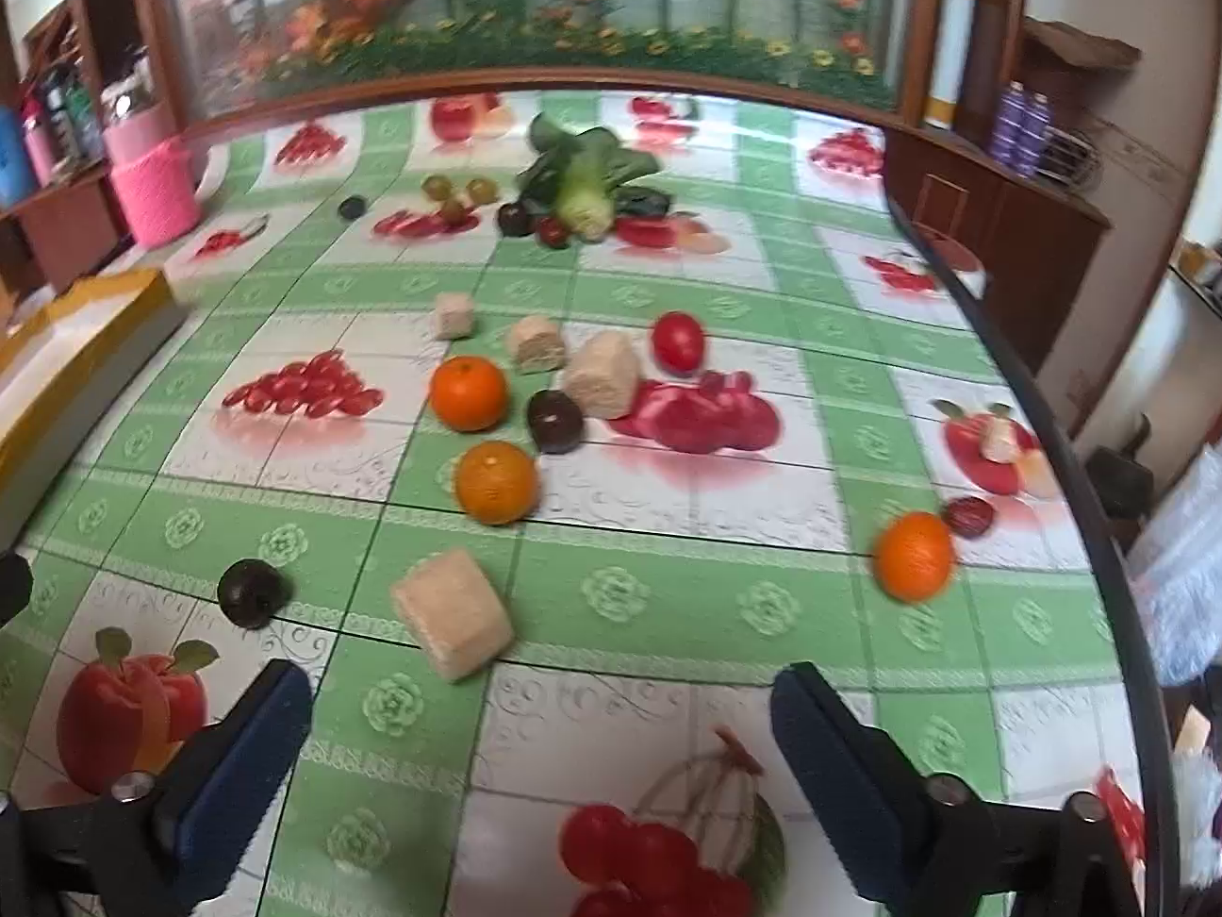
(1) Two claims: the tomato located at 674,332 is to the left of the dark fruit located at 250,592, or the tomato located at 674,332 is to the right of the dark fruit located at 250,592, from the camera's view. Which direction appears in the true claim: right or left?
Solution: right
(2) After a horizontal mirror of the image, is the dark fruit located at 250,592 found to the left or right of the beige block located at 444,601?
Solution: right
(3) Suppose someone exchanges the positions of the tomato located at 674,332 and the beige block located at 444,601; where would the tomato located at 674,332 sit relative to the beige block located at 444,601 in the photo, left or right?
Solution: left
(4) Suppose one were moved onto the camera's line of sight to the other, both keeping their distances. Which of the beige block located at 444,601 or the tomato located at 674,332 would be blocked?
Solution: the tomato
